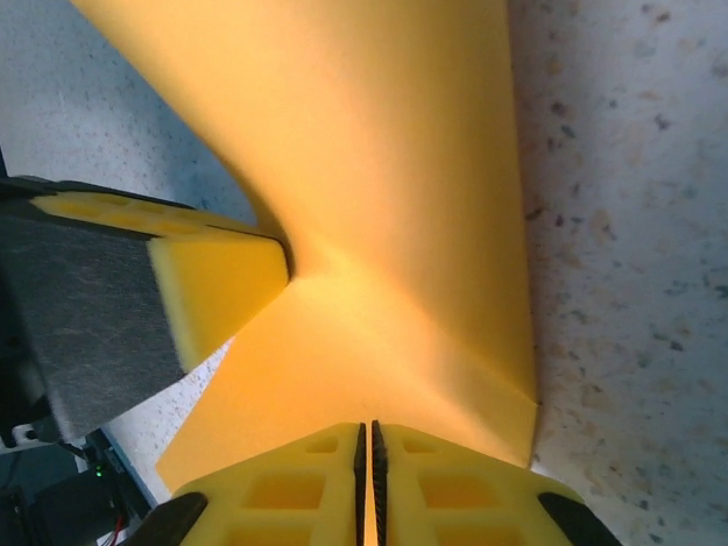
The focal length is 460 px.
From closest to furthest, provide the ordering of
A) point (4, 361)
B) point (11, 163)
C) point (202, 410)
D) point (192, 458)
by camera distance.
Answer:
1. point (4, 361)
2. point (202, 410)
3. point (192, 458)
4. point (11, 163)

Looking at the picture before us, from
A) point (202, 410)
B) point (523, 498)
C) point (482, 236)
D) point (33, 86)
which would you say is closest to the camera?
point (523, 498)

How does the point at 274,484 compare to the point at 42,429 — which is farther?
the point at 42,429

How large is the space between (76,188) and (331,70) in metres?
0.09

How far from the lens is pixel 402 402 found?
0.366 feet

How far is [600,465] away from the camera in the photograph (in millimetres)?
80

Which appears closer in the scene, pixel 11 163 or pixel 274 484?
pixel 274 484

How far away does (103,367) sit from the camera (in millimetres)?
108

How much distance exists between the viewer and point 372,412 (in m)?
0.12

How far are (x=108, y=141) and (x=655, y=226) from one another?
0.25 meters

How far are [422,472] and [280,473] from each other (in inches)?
0.85

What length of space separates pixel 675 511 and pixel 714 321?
33 mm

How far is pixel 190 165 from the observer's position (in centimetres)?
17.2

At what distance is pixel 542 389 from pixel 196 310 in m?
0.08

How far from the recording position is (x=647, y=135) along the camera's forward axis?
0.06m

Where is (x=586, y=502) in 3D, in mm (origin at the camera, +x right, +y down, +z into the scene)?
(41, 43, 84)

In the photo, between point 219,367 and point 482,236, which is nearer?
point 482,236

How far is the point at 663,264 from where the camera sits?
2.60 inches

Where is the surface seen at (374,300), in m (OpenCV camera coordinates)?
(0.003, 0.007, 0.110)

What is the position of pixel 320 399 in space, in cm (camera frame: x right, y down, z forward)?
(-1.3, 3.9, 14.0)

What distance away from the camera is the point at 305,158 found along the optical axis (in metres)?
0.11

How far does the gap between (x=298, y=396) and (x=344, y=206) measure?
7.4 cm

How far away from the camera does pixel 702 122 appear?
5.9 cm
